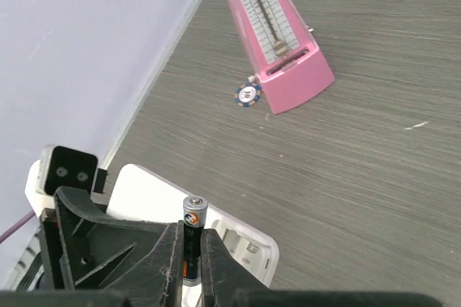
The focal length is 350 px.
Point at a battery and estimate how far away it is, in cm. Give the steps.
Position in the image: (196, 205)
Opposite edges: (195, 196), (195, 285)
Size in pixels = 285 - 196 = 89 px
Physical size: about 3.7 cm
Depth = focal length * physical size / size in pixels = 350 * 3.7 / 89 = 14.6 cm
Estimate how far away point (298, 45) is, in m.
0.42
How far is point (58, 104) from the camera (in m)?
0.60
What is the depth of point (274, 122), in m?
0.50
